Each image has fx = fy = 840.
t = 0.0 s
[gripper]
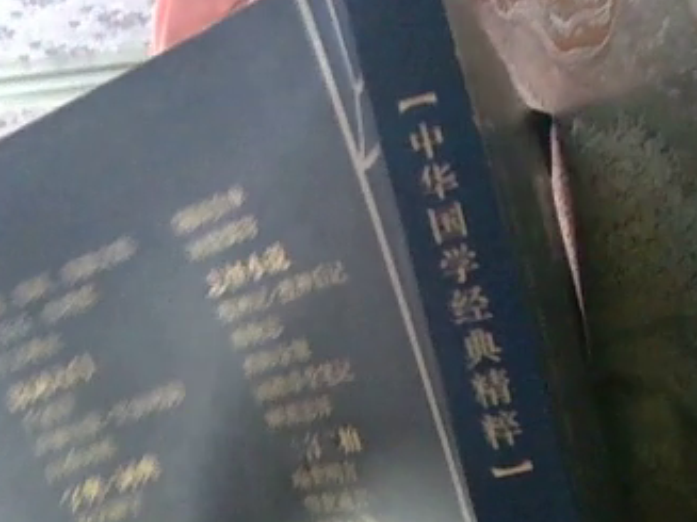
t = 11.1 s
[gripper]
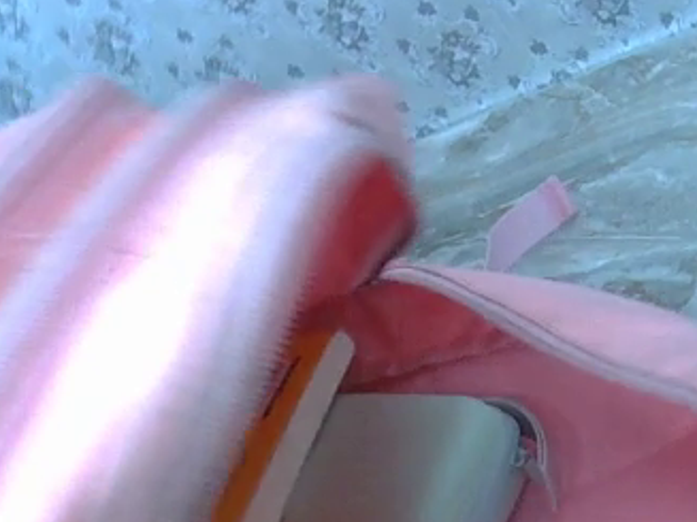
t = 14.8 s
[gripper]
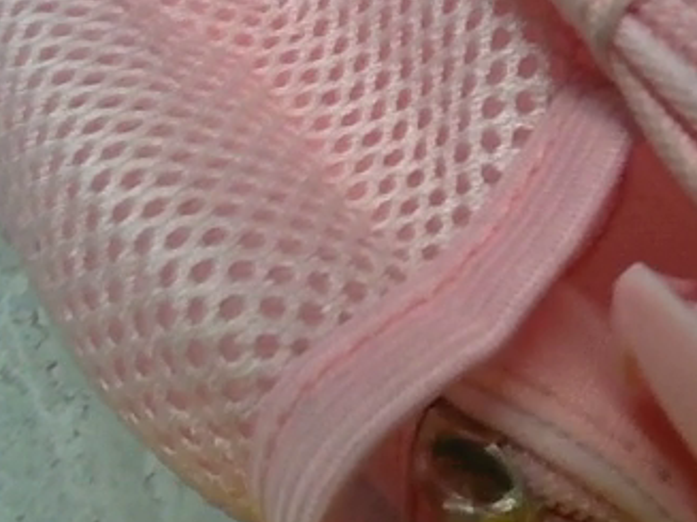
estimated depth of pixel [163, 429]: 0.076 m
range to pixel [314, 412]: 0.069 m
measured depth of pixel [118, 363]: 0.078 m
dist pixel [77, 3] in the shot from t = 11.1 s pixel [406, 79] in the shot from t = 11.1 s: 0.254 m
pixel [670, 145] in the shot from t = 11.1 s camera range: 0.479 m
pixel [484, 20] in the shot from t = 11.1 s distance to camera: 0.591 m
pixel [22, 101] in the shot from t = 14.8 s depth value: 0.086 m
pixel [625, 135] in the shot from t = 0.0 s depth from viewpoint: 0.154 m
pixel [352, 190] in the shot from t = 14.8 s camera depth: 0.083 m
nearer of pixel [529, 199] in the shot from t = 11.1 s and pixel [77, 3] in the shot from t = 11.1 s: Pixel [529, 199] in the shot from t = 11.1 s
